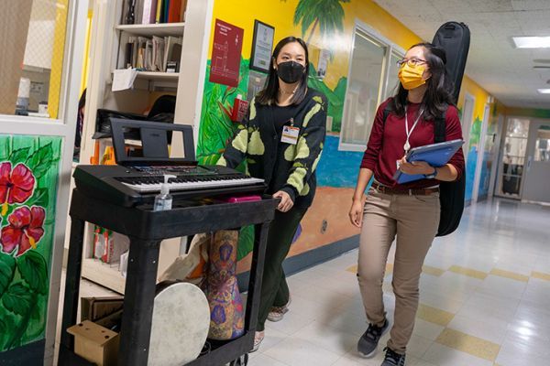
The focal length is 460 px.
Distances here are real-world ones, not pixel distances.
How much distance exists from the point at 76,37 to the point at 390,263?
3482 mm

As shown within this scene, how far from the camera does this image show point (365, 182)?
2400 millimetres

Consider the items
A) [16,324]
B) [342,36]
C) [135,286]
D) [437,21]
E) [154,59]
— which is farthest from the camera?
[437,21]

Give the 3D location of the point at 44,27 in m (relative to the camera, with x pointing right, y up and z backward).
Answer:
(-0.91, 0.61, -1.82)

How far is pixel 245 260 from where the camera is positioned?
320cm

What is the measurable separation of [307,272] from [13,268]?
253 centimetres

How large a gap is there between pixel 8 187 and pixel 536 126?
47.1 feet

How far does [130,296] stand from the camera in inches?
57.9

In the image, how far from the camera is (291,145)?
7.61 ft

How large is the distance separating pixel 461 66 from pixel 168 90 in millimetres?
1998

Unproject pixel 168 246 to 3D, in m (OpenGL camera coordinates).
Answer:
(-0.64, -0.38, -2.78)

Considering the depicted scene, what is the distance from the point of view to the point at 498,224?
790 centimetres

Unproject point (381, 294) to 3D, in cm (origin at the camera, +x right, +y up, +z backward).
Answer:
(54, -57, -236)

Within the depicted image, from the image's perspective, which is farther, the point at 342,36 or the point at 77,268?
the point at 342,36

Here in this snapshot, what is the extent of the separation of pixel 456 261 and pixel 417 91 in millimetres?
3195

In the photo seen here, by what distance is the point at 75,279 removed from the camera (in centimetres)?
172

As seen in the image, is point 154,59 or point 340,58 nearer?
point 154,59

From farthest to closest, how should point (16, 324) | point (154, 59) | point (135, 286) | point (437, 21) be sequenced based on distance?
point (437, 21) > point (154, 59) > point (16, 324) > point (135, 286)

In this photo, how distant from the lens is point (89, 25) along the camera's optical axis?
12.7 feet

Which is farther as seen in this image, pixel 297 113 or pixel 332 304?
pixel 332 304

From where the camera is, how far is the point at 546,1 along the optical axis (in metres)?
4.11

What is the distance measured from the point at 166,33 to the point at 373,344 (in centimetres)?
236

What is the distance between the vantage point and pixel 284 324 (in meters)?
2.78
